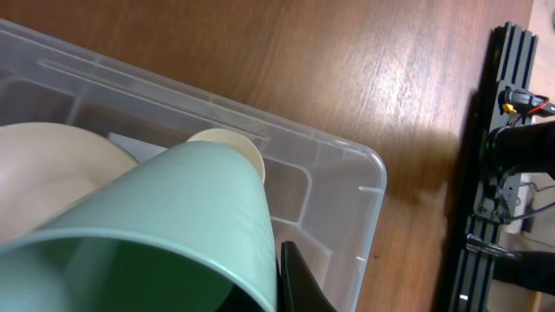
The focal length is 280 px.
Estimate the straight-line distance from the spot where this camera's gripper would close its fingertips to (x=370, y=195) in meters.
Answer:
0.162

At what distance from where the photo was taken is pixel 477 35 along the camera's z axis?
43.4cm

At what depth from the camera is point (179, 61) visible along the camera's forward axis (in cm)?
33.5

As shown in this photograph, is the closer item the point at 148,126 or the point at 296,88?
the point at 148,126

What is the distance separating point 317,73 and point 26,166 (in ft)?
1.075

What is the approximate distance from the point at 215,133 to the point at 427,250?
34.0 centimetres

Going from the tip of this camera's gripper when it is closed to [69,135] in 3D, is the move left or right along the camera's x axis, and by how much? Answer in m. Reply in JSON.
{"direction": "left", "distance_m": 0.180}

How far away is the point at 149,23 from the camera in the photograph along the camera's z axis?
0.331 metres

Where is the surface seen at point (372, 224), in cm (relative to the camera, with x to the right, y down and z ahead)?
(7.5, 5.4, 22.5)

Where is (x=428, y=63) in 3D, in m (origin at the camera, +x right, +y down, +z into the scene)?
(0.221, -0.137, 0.411)

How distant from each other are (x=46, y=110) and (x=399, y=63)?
0.443m

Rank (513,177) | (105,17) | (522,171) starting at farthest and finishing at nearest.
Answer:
(513,177) → (522,171) → (105,17)

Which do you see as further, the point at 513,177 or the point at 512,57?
the point at 512,57

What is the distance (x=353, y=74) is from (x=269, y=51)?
4.67 inches

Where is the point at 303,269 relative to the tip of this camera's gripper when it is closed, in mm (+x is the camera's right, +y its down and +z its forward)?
(7, -4, -22)

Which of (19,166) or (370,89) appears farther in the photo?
(370,89)

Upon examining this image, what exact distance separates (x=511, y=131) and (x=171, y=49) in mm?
449

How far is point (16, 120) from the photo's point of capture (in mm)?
293

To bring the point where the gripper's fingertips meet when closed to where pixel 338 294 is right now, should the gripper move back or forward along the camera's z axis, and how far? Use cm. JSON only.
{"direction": "forward", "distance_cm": 14.0}

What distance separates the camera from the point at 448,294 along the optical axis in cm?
37.9

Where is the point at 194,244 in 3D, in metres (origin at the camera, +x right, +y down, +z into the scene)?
(-0.019, 0.020, 0.063)

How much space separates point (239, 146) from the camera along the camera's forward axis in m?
0.234

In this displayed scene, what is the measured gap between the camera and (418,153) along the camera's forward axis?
39.8 centimetres

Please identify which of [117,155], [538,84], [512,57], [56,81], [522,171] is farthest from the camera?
[538,84]

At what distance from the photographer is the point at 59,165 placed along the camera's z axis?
0.263 m

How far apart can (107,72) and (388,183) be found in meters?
0.344

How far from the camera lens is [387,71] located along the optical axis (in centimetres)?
39.5
